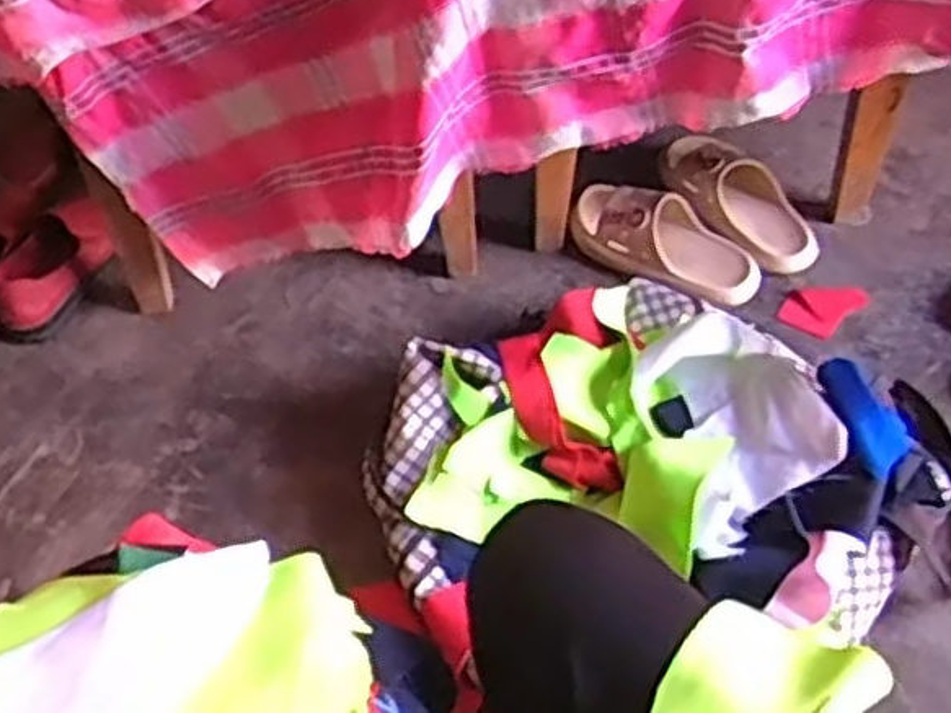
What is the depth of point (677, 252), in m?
1.257
